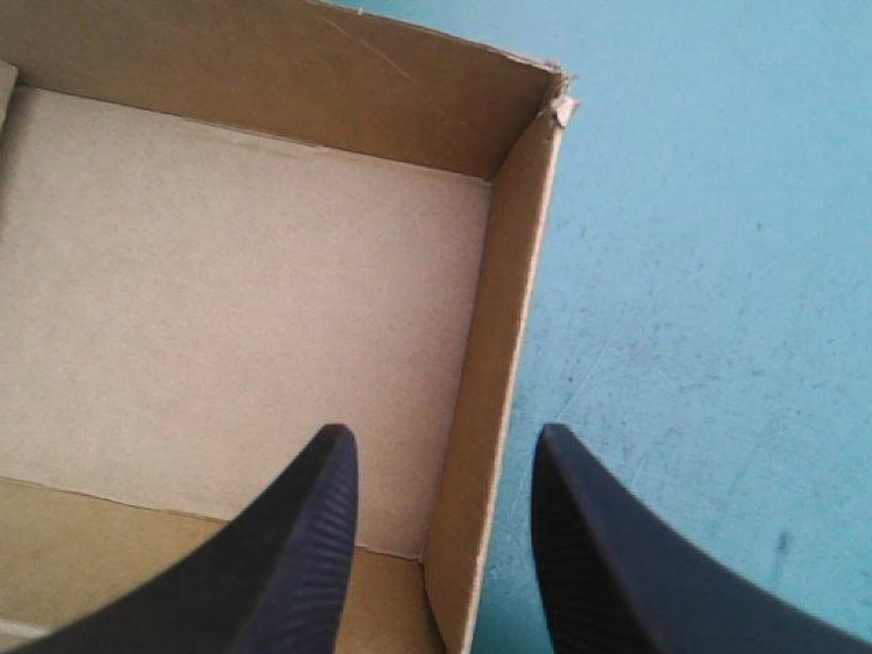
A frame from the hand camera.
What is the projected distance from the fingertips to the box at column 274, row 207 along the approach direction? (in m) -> 0.191 m
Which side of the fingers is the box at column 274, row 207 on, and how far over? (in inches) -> Left by 2.9 in
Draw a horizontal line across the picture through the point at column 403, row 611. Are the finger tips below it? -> No
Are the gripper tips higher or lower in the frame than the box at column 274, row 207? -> Lower
